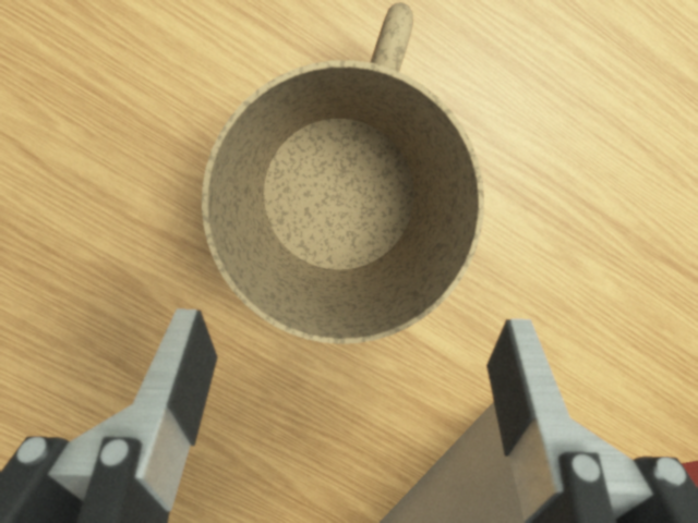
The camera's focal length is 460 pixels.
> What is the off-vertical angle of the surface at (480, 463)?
about 0 degrees
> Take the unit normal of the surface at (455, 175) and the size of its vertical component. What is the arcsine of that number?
about 4 degrees
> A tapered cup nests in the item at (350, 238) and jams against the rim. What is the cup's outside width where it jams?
about 9 cm
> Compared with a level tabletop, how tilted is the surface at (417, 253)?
about 84 degrees
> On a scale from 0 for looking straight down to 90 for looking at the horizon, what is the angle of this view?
about 12 degrees
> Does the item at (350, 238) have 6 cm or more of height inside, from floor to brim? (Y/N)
Y
